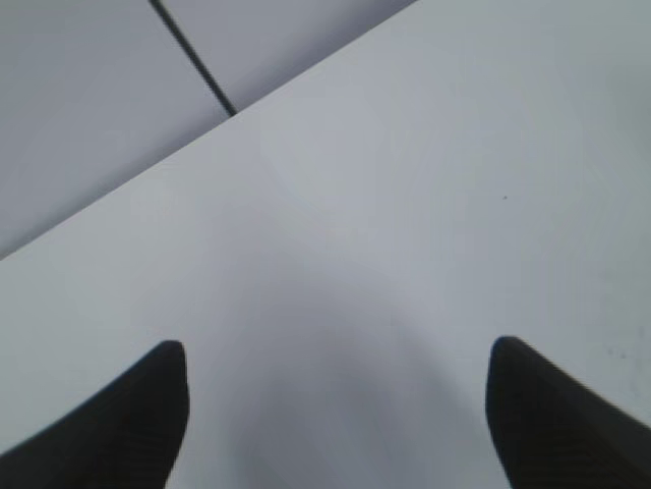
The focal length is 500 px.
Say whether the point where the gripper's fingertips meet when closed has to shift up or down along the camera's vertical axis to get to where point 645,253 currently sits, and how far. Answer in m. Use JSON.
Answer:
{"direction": "up", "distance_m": 0.023}

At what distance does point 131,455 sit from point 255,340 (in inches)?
7.41

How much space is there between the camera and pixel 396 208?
0.29m

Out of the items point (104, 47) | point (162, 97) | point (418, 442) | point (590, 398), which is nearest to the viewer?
point (590, 398)

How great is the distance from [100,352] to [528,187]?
0.27m

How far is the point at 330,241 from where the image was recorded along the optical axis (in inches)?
11.51

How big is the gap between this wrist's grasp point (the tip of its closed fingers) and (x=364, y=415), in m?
0.13

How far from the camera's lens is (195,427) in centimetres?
26.5

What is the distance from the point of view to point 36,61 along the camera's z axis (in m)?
0.29

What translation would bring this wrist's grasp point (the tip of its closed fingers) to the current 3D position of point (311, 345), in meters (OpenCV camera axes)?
(-0.010, 0.027, 0.145)

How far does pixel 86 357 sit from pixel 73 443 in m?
0.26

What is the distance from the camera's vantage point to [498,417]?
112mm

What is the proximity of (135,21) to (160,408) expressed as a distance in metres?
0.27

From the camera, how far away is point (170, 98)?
1.131ft

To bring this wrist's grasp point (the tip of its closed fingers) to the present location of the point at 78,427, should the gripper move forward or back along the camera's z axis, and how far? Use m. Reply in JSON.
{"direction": "back", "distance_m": 0.038}

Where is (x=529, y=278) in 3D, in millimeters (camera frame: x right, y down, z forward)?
(101, 25, 250)

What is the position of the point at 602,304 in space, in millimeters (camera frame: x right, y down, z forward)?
(129, 35, 234)

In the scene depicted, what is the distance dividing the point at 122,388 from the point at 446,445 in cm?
17.3

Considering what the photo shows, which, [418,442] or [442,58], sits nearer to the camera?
[418,442]

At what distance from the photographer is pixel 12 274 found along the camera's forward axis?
359 mm

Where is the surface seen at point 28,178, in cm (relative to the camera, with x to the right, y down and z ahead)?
(-20.1, -3.3, 34.2)

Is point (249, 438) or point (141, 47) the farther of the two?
point (141, 47)

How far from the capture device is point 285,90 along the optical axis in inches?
14.30

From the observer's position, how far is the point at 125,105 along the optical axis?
1.098 ft

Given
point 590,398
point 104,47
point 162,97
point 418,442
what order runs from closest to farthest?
point 590,398 < point 418,442 < point 104,47 < point 162,97

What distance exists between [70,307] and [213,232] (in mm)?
106

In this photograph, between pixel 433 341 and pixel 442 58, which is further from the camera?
pixel 442 58
